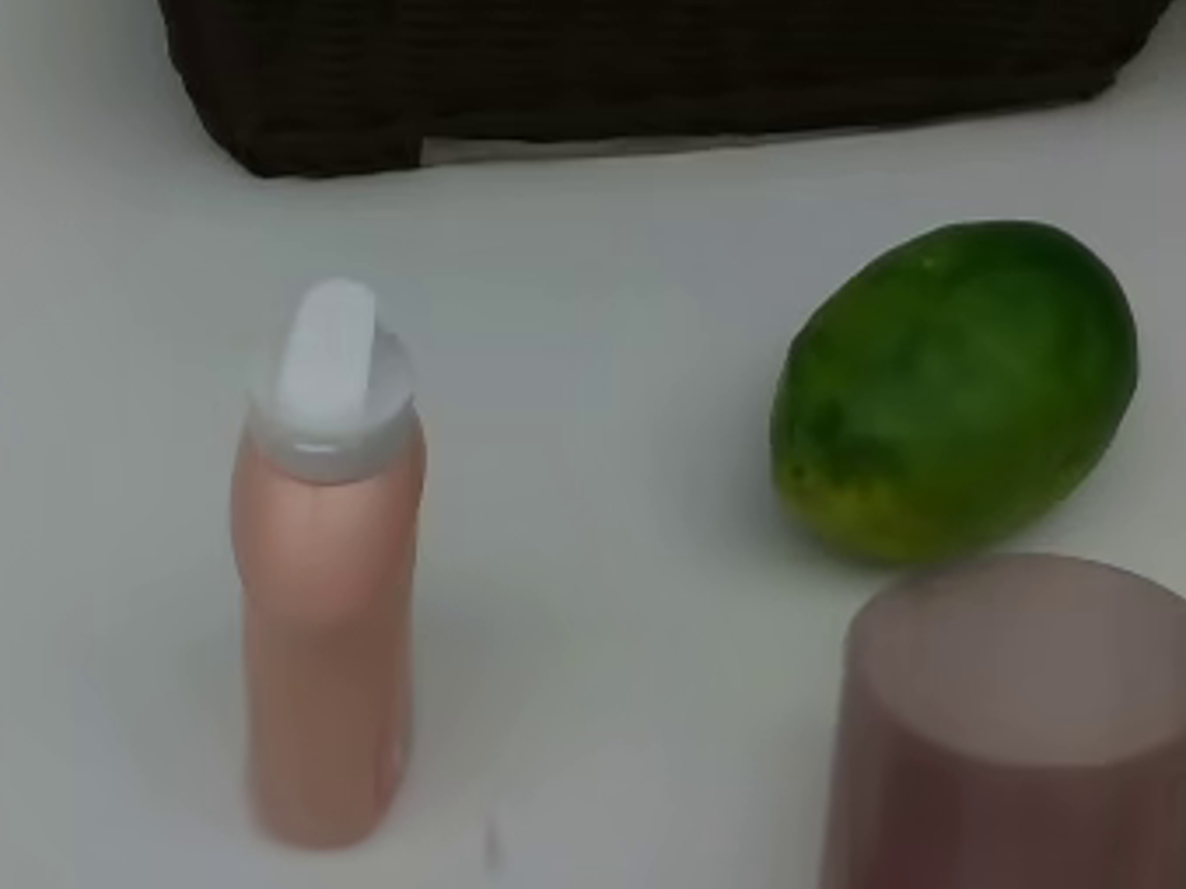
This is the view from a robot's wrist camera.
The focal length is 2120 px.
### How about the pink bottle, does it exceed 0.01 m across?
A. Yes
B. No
A

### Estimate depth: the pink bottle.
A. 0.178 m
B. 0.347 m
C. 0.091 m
B

